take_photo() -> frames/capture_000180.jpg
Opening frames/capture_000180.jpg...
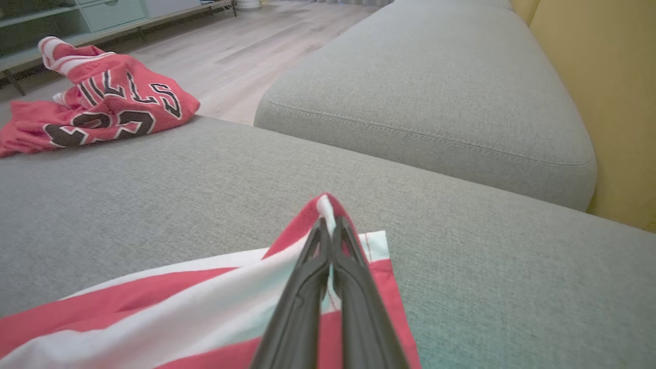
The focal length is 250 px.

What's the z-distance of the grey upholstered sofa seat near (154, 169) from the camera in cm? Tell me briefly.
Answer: Depth: 23.3 cm.
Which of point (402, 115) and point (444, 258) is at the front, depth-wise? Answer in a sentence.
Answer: Point (444, 258) is in front.
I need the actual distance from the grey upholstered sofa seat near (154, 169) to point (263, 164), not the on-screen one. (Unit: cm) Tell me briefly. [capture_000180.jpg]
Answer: Roughly 10.2 cm in a straight line.
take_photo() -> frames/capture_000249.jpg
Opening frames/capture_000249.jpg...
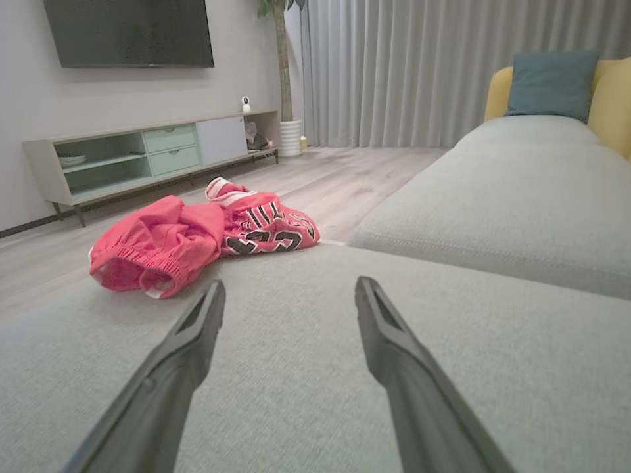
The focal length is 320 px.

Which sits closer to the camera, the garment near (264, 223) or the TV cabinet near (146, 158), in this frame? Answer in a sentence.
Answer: The garment sits closer.
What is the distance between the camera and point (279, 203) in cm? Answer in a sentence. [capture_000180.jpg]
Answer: Point (279, 203) sits about 19.8 cm away.
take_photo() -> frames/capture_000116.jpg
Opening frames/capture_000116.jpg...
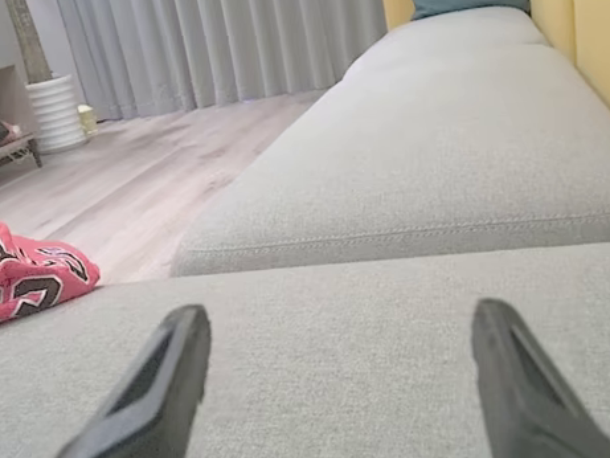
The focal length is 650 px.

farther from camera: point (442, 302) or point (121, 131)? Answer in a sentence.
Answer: Point (121, 131) is deeper.
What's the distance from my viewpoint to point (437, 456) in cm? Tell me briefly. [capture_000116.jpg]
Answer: About 26.7 cm from the camera.
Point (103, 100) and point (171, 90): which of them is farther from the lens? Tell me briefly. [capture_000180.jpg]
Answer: Probably point (171, 90).
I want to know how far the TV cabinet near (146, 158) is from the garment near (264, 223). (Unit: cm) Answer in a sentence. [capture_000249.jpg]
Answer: I get 200.3 cm.
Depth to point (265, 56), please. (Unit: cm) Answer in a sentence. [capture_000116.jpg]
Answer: It's 392.4 cm away.
